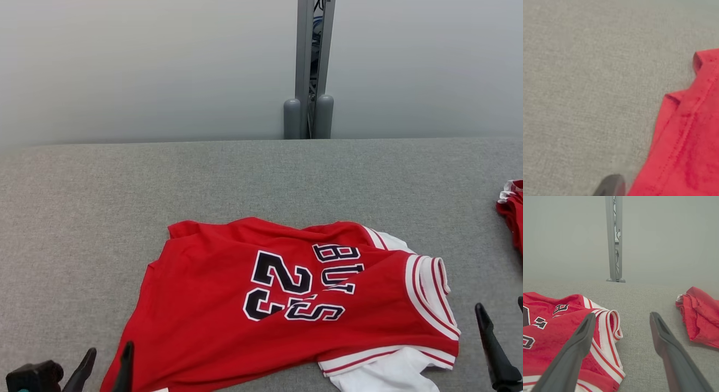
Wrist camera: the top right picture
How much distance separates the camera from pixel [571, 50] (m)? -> about 0.289 m
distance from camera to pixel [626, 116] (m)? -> about 0.233 m
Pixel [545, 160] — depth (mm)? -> about 199 mm
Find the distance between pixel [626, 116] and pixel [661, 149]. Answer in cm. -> about 4.2 cm
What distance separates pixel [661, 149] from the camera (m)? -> about 0.204 m
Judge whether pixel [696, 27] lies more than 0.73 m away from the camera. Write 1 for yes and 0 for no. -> 0
